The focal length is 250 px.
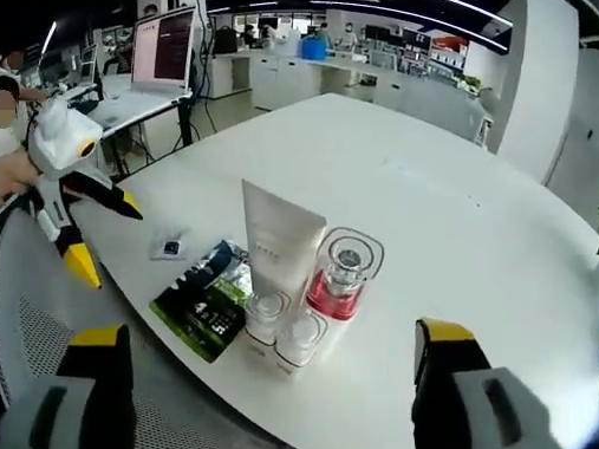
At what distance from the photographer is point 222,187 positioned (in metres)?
0.452

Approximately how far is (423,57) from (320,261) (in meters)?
4.971

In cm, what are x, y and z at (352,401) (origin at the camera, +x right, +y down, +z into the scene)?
(6.0, 18.3, 20.7)

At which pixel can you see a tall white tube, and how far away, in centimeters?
(278,236), 15.4 centimeters

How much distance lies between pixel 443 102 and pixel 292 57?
2.030 metres

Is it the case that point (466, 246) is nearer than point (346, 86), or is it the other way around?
point (466, 246)

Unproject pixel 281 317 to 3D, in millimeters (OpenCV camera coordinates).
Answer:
(-11, 62, 158)

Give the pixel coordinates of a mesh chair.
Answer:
[51, 344]

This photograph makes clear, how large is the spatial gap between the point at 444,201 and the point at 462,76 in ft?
15.076

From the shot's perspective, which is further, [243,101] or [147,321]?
[243,101]

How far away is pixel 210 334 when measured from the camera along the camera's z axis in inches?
9.71

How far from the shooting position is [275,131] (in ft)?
2.180

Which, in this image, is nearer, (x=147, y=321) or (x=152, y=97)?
(x=147, y=321)

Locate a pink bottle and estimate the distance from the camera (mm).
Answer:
(339,282), 150 mm

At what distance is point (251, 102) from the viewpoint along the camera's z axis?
3.181 m

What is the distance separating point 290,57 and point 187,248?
2796 mm

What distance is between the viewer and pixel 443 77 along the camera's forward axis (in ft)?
9.623

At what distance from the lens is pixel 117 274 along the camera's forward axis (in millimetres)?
281

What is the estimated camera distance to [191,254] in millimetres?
329

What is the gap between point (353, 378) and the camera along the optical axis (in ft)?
0.741
